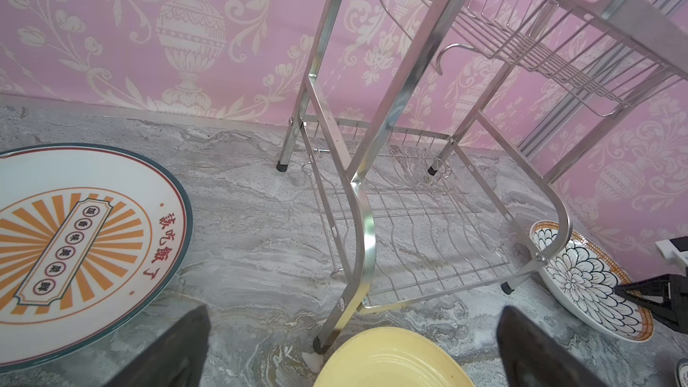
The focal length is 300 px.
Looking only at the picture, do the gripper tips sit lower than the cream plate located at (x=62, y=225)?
yes
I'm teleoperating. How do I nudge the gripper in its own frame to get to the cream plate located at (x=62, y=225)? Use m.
left 0.265 m, down 0.089 m, forward 0.152 m
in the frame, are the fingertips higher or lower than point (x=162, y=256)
lower
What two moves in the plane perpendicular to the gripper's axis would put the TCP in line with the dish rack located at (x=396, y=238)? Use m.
right 0.064 m, down 0.214 m
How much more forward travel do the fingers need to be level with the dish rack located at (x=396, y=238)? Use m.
about 0.276 m
